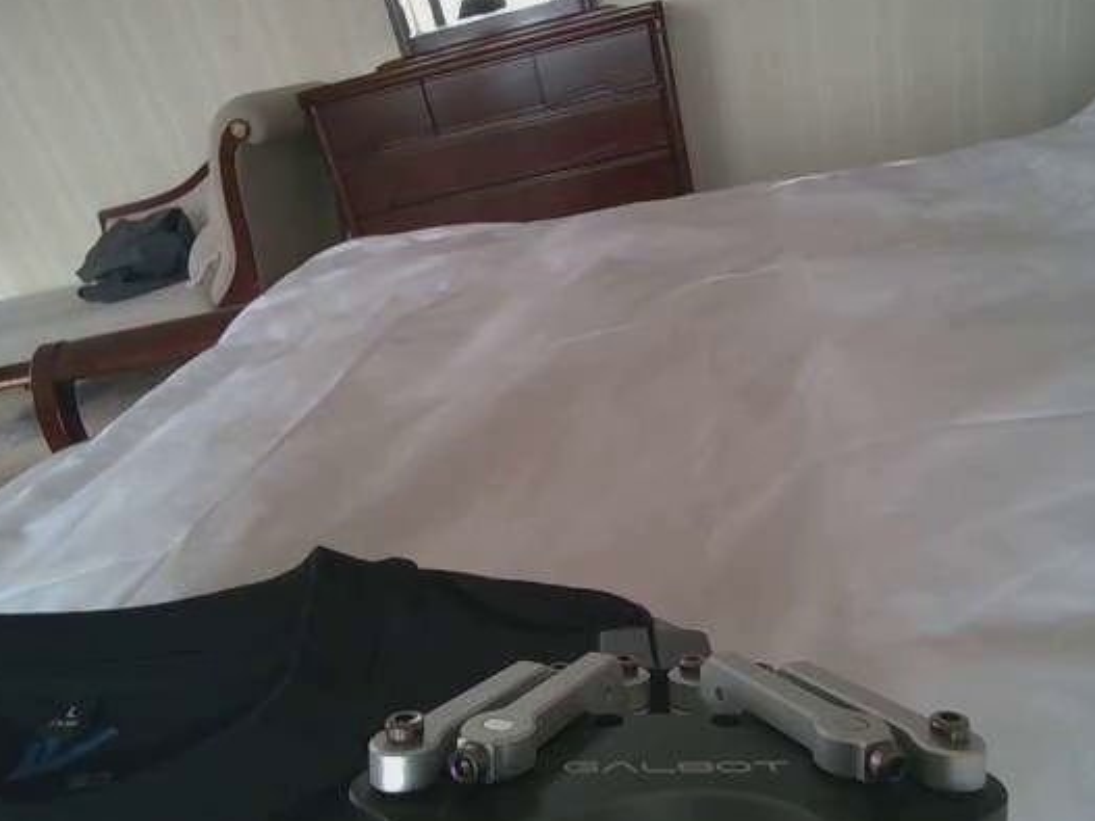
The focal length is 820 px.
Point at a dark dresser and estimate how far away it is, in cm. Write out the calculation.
Pixel: (545, 119)
Endpoints: (326, 156), (676, 95)
Apparent size = sqrt((676 - 326)^2 + (156 - 95)^2) = 355 px
Real size: about 113.8 cm
Distance from the camera = focal length * real size / apparent size = 820 * 113.8 / 355 = 262.9 cm
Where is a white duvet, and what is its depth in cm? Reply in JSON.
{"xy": [923, 429], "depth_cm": 43.4}
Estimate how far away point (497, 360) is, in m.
0.680
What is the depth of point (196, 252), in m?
2.793
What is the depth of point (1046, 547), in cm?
34.0
